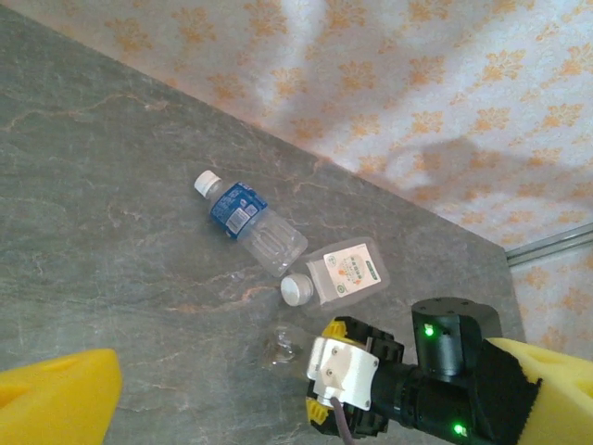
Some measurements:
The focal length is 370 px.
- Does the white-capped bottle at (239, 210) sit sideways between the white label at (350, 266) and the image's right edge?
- No.
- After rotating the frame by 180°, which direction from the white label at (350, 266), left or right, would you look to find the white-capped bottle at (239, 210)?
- Right.
